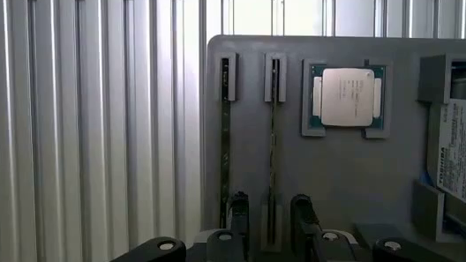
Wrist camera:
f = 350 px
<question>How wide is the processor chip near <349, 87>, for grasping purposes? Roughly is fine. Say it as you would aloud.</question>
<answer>Four centimetres</answer>
